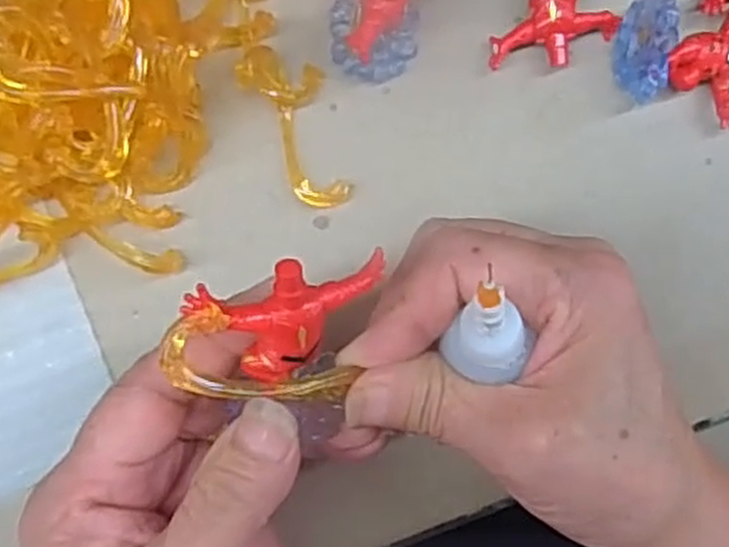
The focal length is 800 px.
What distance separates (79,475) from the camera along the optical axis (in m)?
0.218

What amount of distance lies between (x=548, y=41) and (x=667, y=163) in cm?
6.3

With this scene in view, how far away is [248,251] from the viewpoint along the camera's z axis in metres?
0.290

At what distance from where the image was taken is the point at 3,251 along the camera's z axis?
11.02 inches

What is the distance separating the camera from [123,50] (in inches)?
10.60

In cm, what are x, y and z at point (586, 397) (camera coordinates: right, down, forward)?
(5.7, 3.2, 20.1)

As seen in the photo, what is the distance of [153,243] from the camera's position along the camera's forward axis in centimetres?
29.0

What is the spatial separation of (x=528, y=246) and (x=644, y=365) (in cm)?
4.5

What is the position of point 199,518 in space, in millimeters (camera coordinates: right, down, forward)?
(-38, 59, 204)

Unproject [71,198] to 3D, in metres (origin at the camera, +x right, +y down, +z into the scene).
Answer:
(-0.095, -0.025, 0.286)

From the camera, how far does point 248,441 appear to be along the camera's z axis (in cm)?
21.1

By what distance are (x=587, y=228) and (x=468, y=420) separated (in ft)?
0.354

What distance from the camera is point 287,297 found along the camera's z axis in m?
0.207

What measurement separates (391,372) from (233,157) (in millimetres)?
113

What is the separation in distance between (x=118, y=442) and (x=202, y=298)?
0.044 meters

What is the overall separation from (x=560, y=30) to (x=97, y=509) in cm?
20.7

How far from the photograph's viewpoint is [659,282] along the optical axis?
11.18 inches

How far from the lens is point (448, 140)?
0.290m
